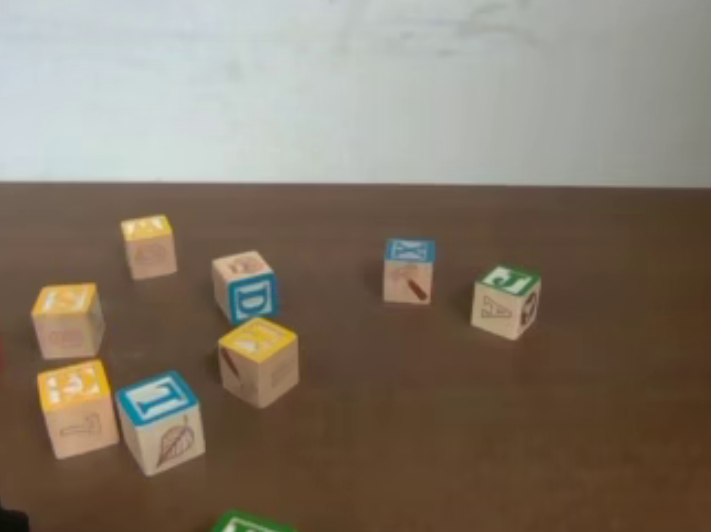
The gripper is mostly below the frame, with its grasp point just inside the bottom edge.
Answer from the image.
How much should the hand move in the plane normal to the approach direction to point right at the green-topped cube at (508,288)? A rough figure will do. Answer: Right by 3 inches, down by 5 inches.
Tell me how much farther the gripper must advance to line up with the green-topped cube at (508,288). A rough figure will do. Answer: 12 inches.
